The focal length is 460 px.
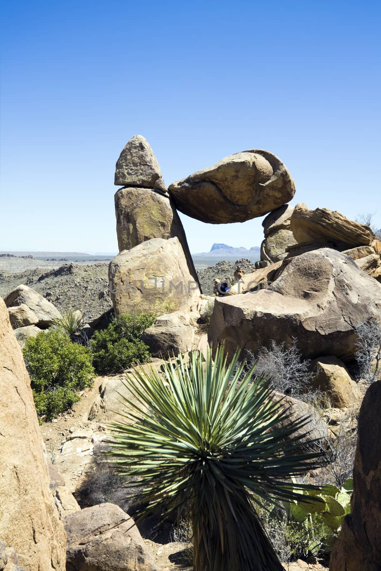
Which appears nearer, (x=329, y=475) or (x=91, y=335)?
(x=329, y=475)

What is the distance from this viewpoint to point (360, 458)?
2717 mm

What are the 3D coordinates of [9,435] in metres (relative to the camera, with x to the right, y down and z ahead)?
(-0.99, 0.82, 2.52)

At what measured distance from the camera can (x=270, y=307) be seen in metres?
8.08

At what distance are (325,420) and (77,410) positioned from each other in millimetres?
4758

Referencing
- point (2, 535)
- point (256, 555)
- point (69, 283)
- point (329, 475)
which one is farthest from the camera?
point (69, 283)

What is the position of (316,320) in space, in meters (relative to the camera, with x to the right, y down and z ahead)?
(2.13, 0.60, 7.79)

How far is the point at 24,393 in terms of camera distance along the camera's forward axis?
2721mm

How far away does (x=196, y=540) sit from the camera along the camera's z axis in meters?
3.53

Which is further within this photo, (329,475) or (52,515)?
(329,475)

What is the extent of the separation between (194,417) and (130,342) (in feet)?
23.7

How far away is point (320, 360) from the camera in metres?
7.79

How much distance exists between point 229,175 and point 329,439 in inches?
380

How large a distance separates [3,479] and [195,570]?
1.94 metres

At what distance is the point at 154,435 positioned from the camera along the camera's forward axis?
338 centimetres

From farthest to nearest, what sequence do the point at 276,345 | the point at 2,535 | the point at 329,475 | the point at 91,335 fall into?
the point at 91,335 > the point at 276,345 > the point at 329,475 > the point at 2,535

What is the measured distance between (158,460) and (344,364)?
5832 mm

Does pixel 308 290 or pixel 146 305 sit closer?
pixel 308 290

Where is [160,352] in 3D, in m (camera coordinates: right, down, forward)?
(-0.67, 1.49, 10.16)

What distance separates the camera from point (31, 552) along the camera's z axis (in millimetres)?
2521

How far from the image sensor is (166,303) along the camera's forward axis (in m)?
12.2

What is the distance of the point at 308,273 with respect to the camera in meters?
8.47

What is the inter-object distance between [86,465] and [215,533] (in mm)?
4073
